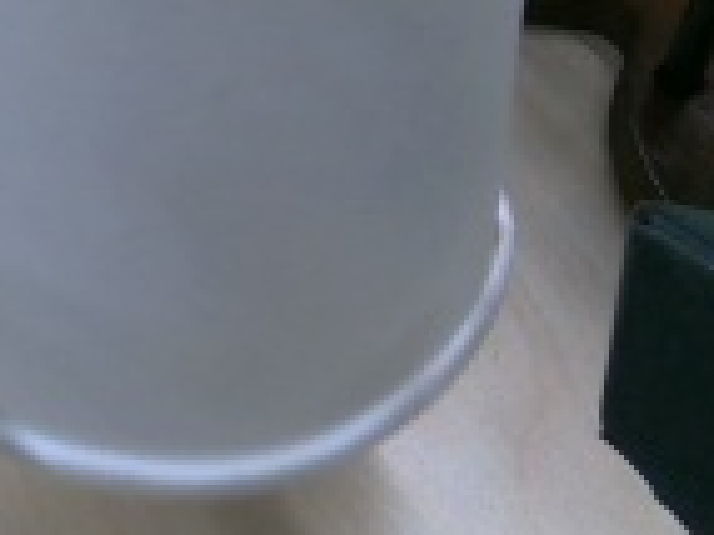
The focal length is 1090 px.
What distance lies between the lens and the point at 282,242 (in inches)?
4.04

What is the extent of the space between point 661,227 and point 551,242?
0.113m

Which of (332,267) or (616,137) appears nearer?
(332,267)

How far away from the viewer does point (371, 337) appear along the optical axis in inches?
4.56

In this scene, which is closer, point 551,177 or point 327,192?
point 327,192

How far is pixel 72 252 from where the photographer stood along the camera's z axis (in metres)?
0.099

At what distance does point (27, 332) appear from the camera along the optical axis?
0.350 ft

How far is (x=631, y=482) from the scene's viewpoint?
17.6 centimetres

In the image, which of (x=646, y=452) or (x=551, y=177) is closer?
(x=646, y=452)

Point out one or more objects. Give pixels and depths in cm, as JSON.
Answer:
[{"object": "cup", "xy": [162, 17], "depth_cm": 8.5}]

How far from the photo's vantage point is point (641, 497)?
17.5 centimetres

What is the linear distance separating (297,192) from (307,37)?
0.016 metres

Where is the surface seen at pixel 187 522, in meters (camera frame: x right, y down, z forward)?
(-0.025, 0.038, 0.163)

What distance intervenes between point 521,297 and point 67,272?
0.106 metres

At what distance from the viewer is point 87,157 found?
0.093 m

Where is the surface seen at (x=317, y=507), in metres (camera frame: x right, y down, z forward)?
(-0.007, 0.035, 0.167)

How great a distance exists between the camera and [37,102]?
0.090 metres

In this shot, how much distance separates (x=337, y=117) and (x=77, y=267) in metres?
0.028
